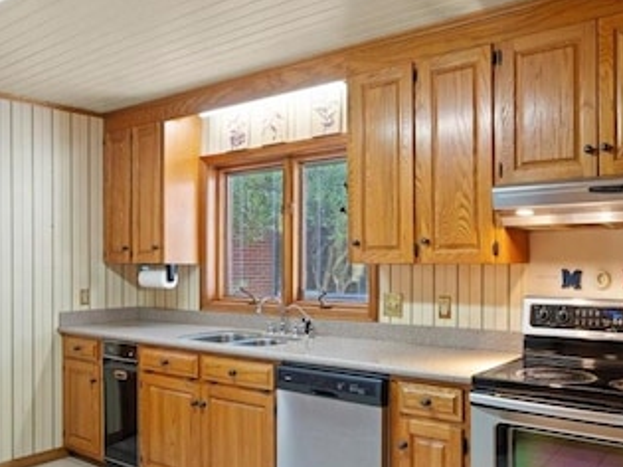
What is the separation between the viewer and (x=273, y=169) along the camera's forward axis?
3.97 meters

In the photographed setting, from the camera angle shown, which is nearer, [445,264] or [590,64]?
[590,64]

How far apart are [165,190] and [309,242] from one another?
101 centimetres

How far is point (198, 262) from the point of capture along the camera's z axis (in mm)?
4207

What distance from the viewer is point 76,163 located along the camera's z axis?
437cm

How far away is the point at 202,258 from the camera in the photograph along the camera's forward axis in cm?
423

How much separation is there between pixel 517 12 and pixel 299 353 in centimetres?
175

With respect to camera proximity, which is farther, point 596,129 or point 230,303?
point 230,303

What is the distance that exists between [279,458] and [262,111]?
6.64 feet

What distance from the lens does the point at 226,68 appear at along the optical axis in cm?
349

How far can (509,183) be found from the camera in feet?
8.17

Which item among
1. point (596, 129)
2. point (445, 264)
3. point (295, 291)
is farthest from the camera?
point (295, 291)

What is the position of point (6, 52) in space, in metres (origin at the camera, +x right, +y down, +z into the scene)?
(-1.52, -0.90, 3.23)

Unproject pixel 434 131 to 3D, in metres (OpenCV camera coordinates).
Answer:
(0.55, -0.45, 2.75)

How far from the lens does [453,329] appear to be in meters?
2.97

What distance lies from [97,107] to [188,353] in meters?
1.99

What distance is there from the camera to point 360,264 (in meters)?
3.22

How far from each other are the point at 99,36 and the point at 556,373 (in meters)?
2.49

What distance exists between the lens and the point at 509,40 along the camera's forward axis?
2.53m

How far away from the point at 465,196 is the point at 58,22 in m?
1.94

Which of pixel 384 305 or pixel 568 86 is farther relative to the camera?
pixel 384 305

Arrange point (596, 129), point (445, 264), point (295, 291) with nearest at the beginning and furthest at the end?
point (596, 129), point (445, 264), point (295, 291)

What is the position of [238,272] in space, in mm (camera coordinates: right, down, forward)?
(-482, 262, 4187)
